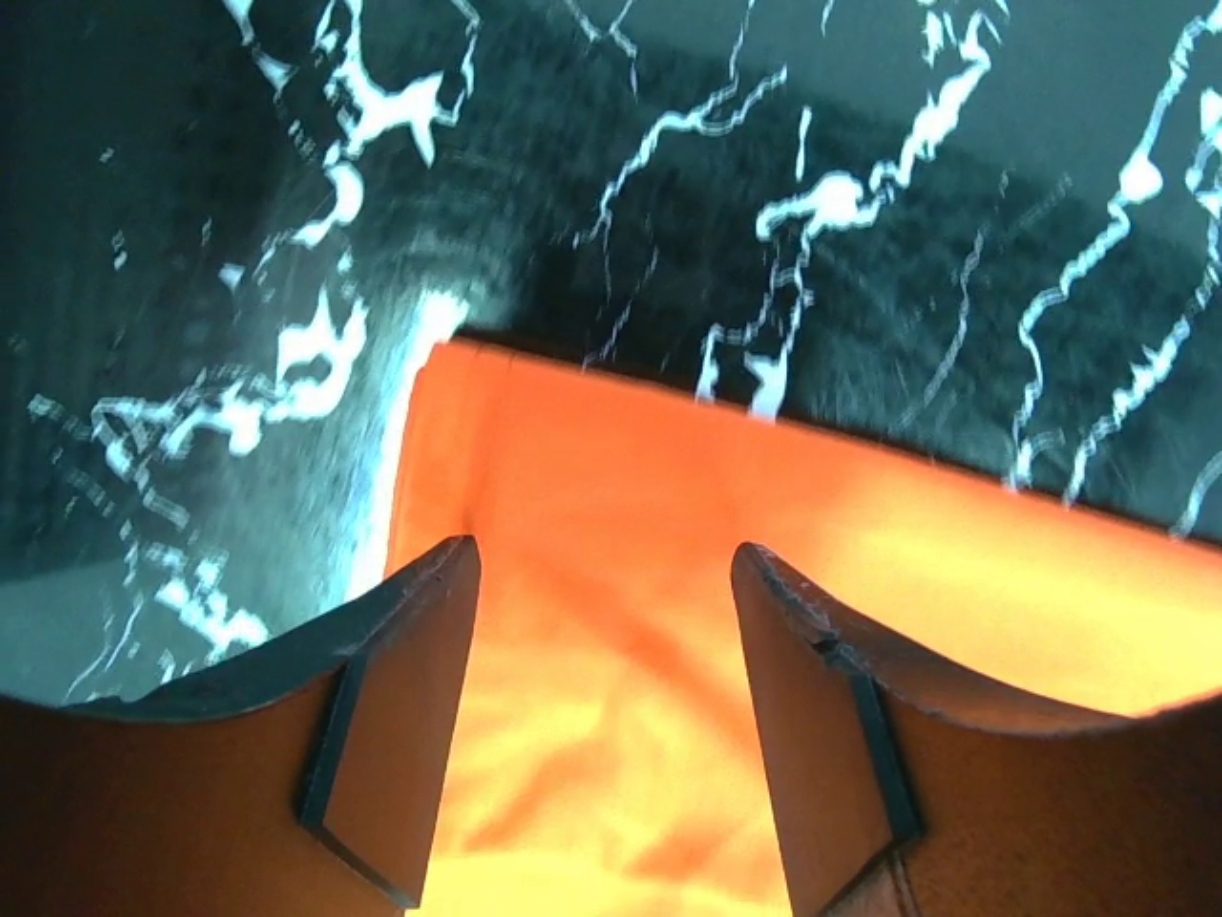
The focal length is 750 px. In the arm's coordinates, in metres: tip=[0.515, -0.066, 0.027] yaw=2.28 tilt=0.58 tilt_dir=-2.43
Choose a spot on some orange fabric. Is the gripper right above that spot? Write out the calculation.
Orange fabric: pixel (608, 793)
Spot straight below the gripper: (604, 538)
Offset right in the image ≈ 0.001 m
Offset up in the image ≈ -0.067 m
Image right, in the arm's axes = (cos(yaw), sin(yaw)) = (cos(2.28), sin(2.28)) = (-0.651, 0.759)
Image up, in the arm's axes = (-sin(yaw), cos(yaw)) = (-0.759, -0.651)
Move = offset right × image right + offset up × image up = 0.001 × (-0.651, 0.759) + (-0.067) × (-0.759, -0.651) = (0.050, 0.044) m
Target = tip + move = (0.515, -0.066) + (0.050, 0.044) = (0.565, -0.022) m
Distance to move = √(0.050² + 0.044²) = 0.067 m
Lined up (within 0.02 m)? 0.067 ≥ 0.02, so no
